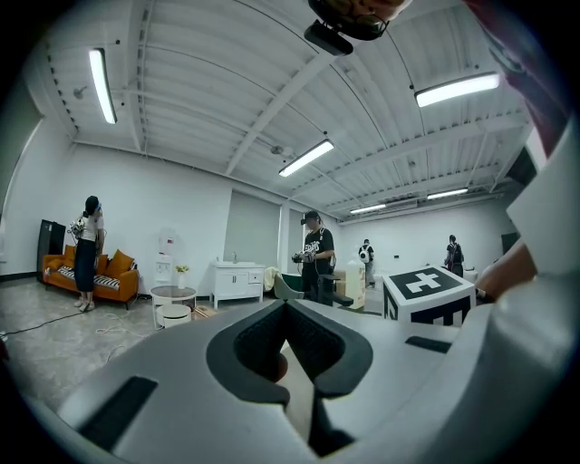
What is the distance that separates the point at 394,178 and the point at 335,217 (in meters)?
3.016

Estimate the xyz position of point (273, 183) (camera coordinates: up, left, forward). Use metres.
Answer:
(1.239, 0.348, 3.416)

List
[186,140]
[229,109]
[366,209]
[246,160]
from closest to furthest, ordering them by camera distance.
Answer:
[229,109] < [186,140] < [246,160] < [366,209]

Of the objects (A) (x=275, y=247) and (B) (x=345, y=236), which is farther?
(B) (x=345, y=236)

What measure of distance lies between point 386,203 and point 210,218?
16.031 ft

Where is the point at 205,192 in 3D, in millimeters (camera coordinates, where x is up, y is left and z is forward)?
(794, 1667, 2508)

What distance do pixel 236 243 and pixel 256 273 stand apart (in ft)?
2.723

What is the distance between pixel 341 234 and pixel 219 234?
15.208ft

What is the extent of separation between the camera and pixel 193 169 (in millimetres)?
2362

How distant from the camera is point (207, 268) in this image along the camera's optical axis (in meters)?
2.394

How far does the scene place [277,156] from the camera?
7.853 ft

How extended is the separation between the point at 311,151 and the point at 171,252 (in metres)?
2.758

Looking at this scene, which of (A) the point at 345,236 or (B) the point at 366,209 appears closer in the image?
(B) the point at 366,209

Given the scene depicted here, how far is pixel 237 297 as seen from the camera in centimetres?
229.1

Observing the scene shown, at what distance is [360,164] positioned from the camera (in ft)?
7.431

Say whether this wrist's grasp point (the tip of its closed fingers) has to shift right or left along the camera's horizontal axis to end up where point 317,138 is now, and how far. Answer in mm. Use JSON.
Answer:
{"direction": "right", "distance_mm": 485}

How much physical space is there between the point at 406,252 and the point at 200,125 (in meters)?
6.051

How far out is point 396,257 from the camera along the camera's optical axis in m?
3.799

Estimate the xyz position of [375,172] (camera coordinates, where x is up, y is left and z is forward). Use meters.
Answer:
(1.300, -1.969, 2.575)

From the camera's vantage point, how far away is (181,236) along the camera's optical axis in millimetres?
2143

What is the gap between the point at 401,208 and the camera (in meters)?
3.618

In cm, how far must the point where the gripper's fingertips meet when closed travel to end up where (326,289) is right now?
38.8

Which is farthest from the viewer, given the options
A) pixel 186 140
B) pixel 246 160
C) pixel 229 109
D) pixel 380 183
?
pixel 380 183

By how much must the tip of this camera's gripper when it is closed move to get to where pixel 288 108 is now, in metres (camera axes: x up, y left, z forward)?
(1.640, -0.018, 1.297)

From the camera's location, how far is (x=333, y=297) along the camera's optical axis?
1.320ft

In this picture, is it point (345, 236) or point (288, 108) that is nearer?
point (288, 108)

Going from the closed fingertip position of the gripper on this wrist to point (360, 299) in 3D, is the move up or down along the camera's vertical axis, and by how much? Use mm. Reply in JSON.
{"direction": "down", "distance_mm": 257}
